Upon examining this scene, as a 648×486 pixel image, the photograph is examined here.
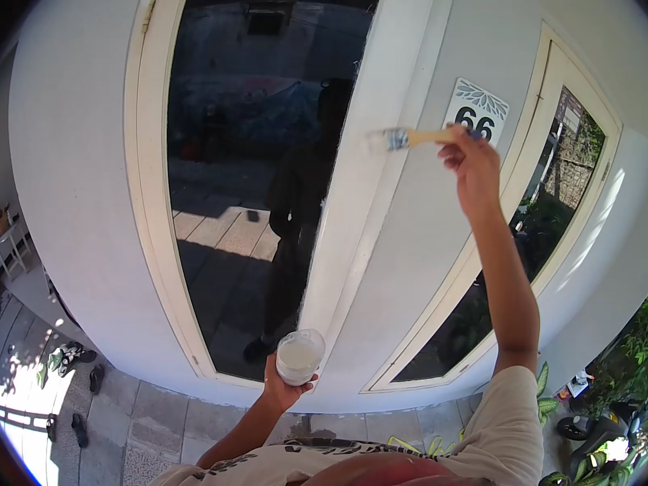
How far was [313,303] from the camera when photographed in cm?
63.8

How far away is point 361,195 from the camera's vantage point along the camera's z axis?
469 millimetres

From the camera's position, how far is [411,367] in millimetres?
1809

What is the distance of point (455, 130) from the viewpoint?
280 mm

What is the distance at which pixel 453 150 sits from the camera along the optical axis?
0.315 m

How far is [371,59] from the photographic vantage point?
0.314 metres

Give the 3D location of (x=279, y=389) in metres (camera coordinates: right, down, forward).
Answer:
(-0.093, 0.293, 0.434)

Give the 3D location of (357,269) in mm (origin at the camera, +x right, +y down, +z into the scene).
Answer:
(83, 65, 613)

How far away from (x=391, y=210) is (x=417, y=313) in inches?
15.59

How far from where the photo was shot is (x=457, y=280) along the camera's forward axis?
0.660 m

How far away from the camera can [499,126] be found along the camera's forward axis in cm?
39.2

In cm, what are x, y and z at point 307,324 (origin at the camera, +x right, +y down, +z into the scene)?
(-4.7, 23.3, 68.5)

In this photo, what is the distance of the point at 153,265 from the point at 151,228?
0.435 ft

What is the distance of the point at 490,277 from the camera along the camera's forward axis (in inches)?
12.50
